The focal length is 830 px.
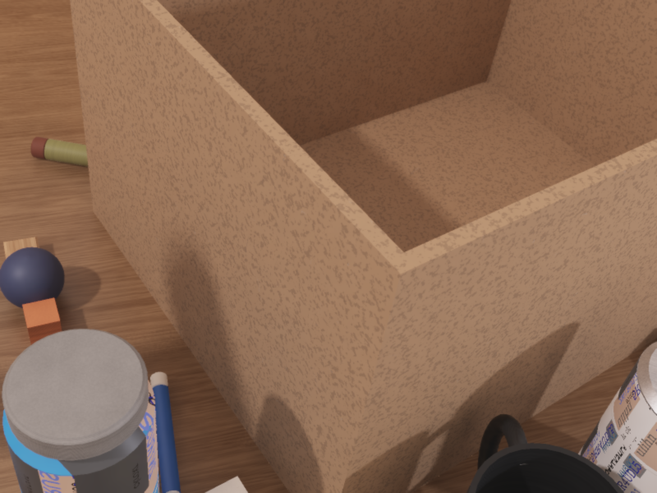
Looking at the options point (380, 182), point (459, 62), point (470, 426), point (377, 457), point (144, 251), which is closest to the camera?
point (377, 457)

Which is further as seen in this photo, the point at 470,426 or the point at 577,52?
the point at 577,52

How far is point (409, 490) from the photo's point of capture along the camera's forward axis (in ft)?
1.557

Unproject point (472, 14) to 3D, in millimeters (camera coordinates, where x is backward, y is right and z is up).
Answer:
(-710, 123, 198)

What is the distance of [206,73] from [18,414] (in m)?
0.164

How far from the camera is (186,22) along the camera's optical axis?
1.768ft

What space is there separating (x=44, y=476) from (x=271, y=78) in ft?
1.216

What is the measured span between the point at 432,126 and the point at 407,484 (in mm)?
359

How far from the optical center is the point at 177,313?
52.7 cm

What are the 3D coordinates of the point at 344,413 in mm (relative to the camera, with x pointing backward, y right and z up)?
(-375, 7, -75)

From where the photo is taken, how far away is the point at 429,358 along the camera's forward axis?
1.192ft

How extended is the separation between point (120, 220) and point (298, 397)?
0.705 ft

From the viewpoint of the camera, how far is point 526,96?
755 mm

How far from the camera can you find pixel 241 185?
0.381m

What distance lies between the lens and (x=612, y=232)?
396 mm

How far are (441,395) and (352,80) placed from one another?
1.123 ft

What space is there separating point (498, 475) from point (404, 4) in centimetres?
38.7

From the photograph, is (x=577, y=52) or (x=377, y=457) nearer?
(x=377, y=457)

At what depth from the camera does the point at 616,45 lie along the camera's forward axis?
0.656m

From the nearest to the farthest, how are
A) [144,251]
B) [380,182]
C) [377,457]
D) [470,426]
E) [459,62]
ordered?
[377,457], [470,426], [144,251], [380,182], [459,62]

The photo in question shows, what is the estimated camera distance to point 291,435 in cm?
43.8

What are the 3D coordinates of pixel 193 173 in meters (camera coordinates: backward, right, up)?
(-0.424, -0.069, 0.037)

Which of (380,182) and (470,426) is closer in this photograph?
(470,426)
